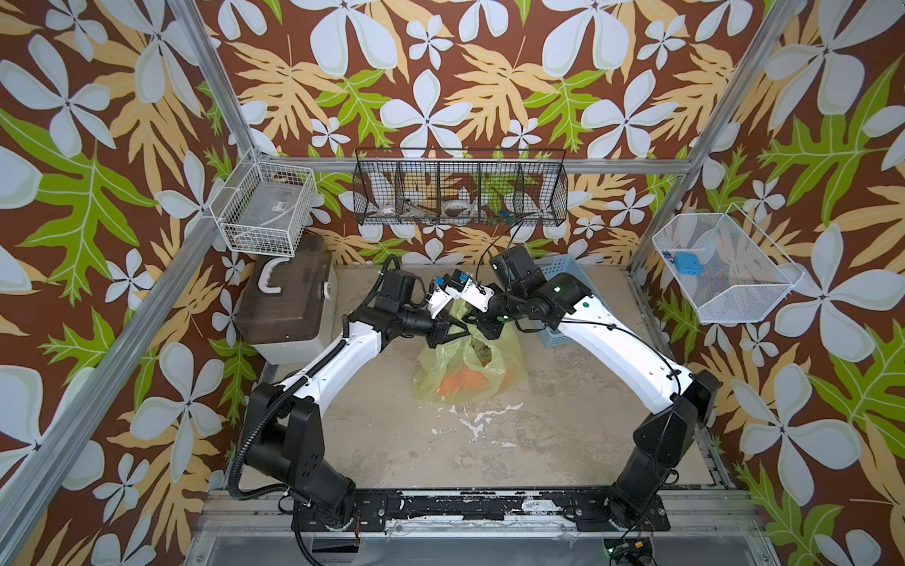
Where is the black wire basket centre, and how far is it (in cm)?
(440, 187), 98.8 cm
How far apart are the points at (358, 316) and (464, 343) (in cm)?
25.2
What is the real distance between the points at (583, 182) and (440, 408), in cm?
76.1
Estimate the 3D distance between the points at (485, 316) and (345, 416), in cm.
49.0
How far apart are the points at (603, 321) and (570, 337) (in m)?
0.06
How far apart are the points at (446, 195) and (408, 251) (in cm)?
28.7
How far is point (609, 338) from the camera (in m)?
0.50
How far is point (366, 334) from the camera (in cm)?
58.2
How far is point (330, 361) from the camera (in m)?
0.52
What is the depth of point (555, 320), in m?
0.53
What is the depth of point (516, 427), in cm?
87.9
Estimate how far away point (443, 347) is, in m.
0.76
